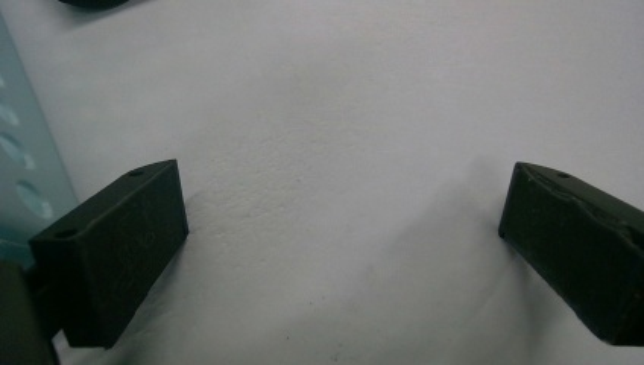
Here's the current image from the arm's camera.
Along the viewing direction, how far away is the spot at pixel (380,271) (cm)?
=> 9.3
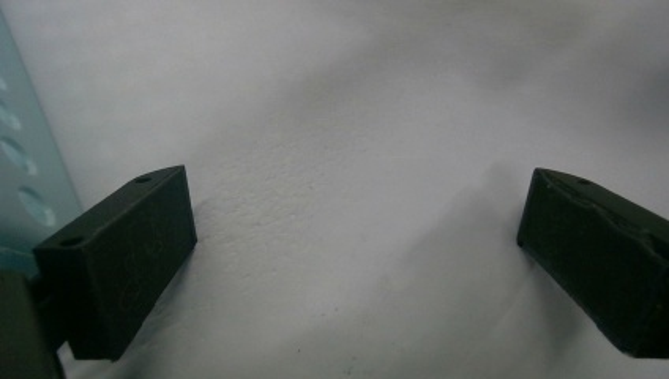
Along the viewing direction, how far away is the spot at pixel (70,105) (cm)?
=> 11.4
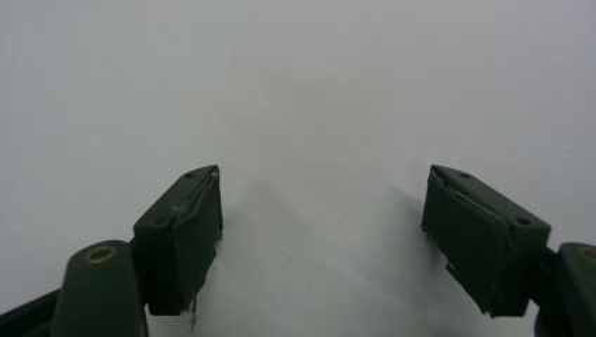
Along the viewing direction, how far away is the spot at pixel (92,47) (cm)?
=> 15.4
